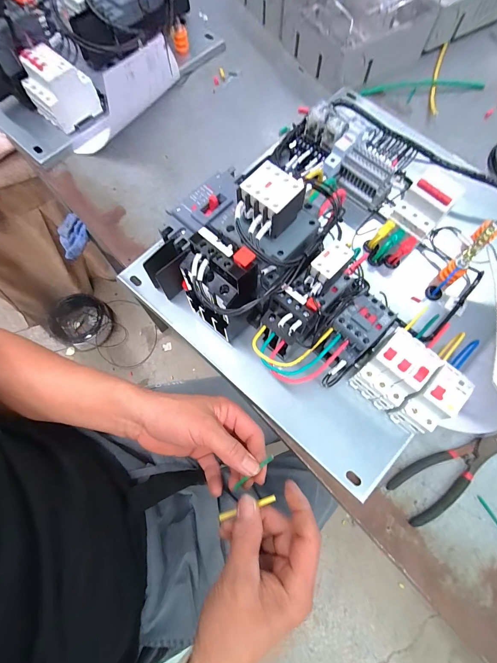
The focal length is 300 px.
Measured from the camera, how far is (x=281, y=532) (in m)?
0.25

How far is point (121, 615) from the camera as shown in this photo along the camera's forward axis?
0.904ft

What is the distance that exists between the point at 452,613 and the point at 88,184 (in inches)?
29.19

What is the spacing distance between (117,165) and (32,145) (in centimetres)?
13.7

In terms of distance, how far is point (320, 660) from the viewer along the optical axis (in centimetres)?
69.1

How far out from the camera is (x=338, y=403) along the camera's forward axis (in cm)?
36.2

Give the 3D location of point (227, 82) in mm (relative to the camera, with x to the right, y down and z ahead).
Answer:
(-37, -432, 610)

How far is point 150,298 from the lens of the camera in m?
0.41

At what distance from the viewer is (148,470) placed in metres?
0.37

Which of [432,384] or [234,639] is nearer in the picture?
[234,639]

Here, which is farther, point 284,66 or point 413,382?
point 284,66

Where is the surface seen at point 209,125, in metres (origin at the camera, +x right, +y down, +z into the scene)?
(-0.067, -0.341, 0.575)

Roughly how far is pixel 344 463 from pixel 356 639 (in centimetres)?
80.8

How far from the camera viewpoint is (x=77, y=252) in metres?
0.61

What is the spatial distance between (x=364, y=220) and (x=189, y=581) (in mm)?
537

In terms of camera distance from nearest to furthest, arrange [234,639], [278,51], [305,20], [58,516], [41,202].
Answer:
[234,639] < [58,516] < [305,20] < [278,51] < [41,202]

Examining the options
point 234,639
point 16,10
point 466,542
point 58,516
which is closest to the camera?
point 234,639

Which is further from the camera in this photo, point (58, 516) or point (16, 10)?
point (16, 10)

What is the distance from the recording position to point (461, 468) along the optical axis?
33.8 cm

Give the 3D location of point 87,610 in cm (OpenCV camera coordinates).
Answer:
(-15.2, 26.3, 24.6)

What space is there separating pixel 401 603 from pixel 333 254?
3.313ft

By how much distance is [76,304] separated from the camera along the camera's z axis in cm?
107.1

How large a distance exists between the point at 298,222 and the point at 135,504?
36.9 cm
